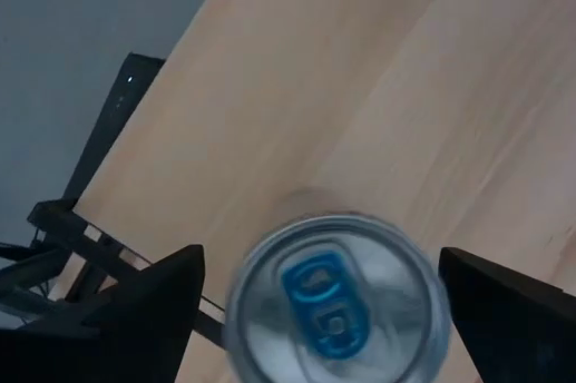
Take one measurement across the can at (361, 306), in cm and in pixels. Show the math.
True span ≈ 5.2 cm
Edge pixels: (227, 306), (448, 306)
Span in pixels = 448 - 227 = 221 px
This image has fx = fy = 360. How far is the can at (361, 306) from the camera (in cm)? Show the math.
Depth = focal length × true span / span in pixels = 360 × 5.2 / 221 = 8.5 cm
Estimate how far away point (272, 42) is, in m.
0.205
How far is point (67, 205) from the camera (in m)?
0.205
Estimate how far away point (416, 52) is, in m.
0.207
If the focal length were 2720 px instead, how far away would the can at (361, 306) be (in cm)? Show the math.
Depth = focal length × true span / span in pixels = 2720 × 5.2 / 221 = 64.0 cm
